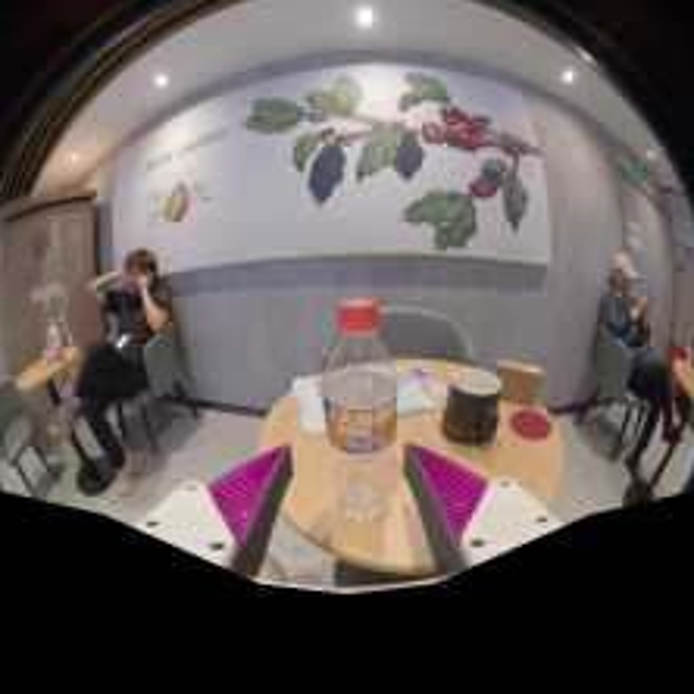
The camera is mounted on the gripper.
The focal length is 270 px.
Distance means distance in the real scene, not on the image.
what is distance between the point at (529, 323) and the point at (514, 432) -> 1.25 m
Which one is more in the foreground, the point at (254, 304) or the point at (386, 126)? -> the point at (386, 126)
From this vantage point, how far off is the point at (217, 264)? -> 1.39 m
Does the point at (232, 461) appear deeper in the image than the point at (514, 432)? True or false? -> true
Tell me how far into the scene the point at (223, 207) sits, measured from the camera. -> 1.26 m
